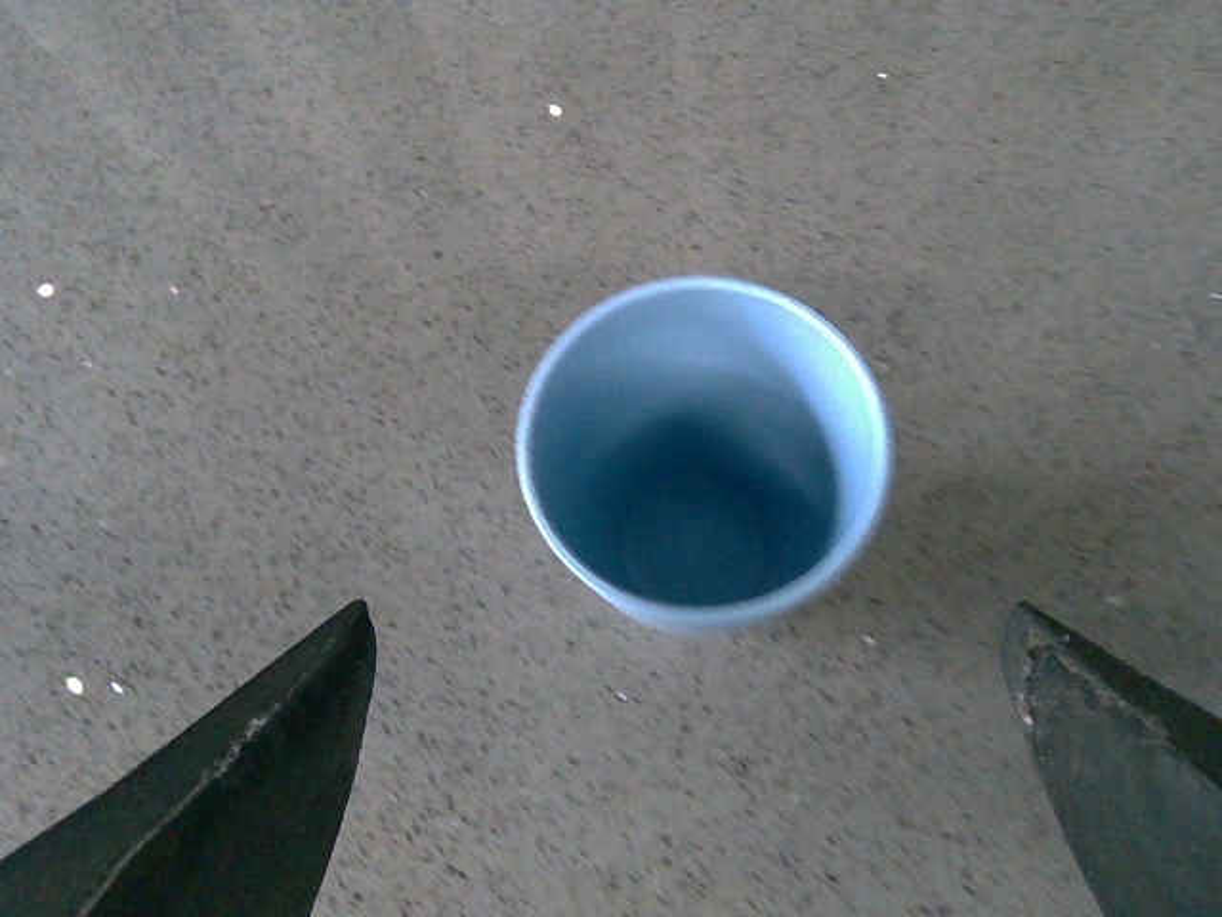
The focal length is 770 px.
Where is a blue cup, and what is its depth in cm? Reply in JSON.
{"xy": [707, 430], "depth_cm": 23.1}
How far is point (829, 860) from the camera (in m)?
0.223
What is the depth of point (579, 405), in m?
0.187
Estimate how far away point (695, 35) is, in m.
0.347
